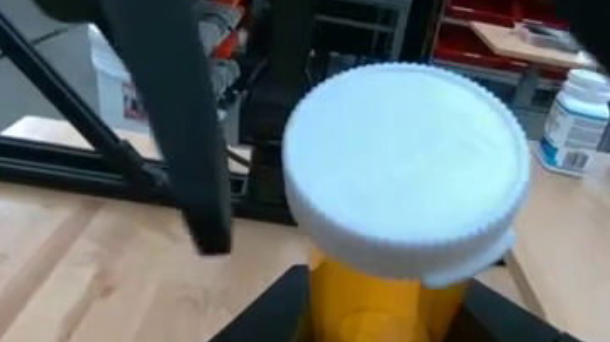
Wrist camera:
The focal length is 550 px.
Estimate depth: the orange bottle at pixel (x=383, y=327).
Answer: approx. 73 mm
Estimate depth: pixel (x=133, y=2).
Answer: approx. 62 mm
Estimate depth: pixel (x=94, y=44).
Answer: approx. 2338 mm
